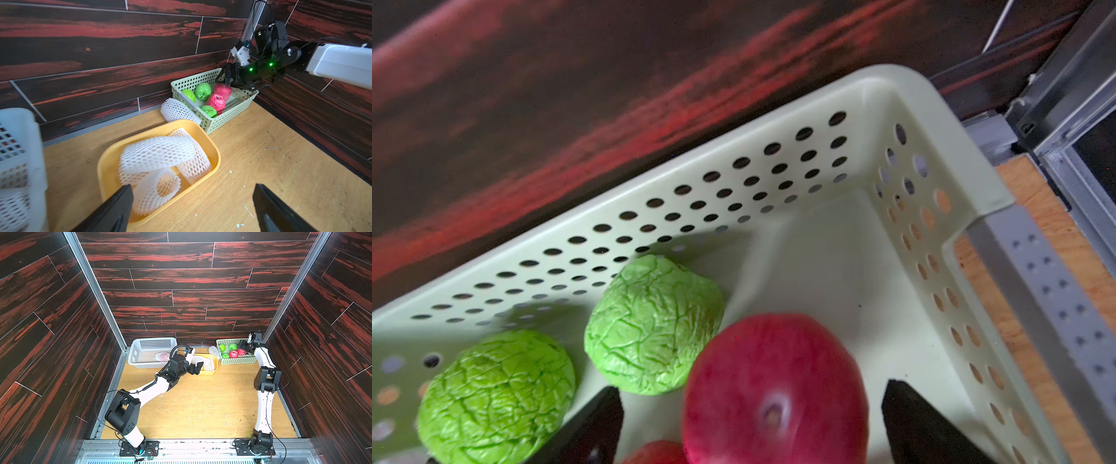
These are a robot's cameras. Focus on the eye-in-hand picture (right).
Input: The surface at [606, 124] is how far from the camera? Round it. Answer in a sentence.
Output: Seen from the camera, the surface at [606, 124] lies at a depth of 11 centimetres.
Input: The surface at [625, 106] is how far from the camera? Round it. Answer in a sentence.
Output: Seen from the camera, the surface at [625, 106] lies at a depth of 11 centimetres.
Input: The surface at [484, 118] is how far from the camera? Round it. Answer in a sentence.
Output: Seen from the camera, the surface at [484, 118] lies at a depth of 10 centimetres.
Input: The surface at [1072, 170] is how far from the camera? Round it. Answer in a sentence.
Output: Seen from the camera, the surface at [1072, 170] lies at a depth of 17 centimetres.
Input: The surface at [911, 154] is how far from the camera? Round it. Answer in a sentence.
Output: Seen from the camera, the surface at [911, 154] lies at a depth of 11 centimetres.
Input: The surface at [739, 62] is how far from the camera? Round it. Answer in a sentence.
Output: Seen from the camera, the surface at [739, 62] lies at a depth of 11 centimetres.
